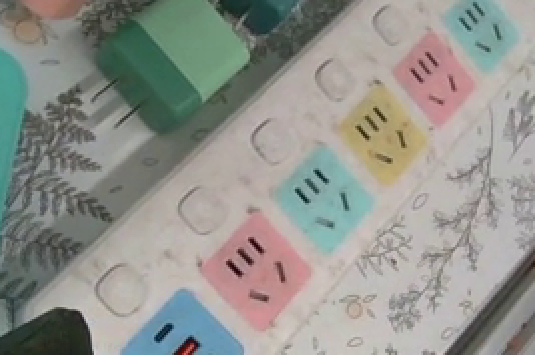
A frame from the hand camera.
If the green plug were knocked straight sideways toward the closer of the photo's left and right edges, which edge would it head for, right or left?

left

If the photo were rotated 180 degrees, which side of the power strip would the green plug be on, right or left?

right

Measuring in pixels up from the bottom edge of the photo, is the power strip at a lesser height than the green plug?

yes

